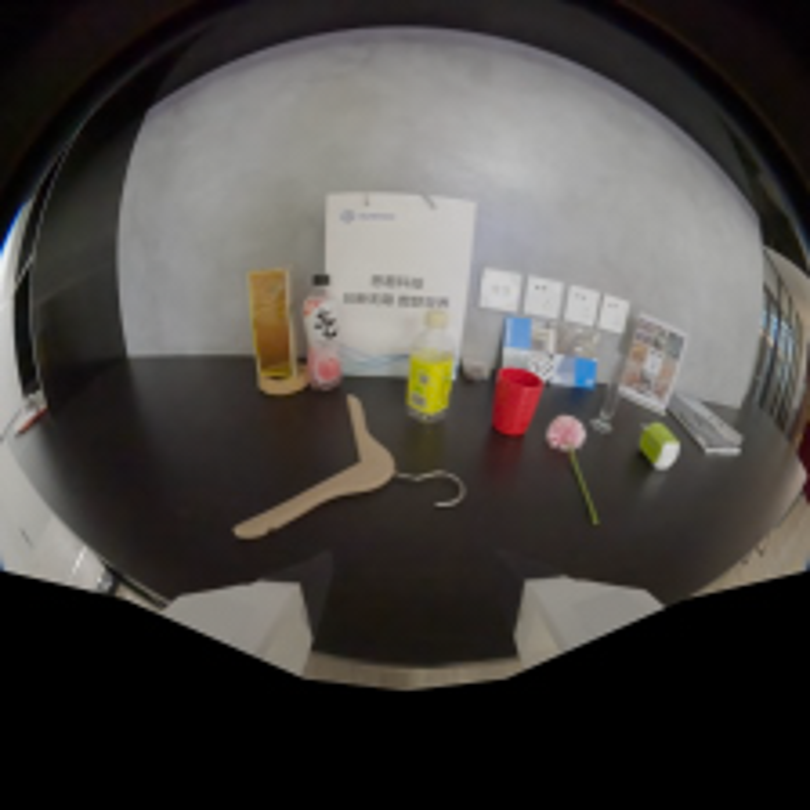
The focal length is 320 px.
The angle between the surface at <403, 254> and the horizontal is 86°.
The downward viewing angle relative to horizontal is 30°.
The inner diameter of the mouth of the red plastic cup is 59 mm.
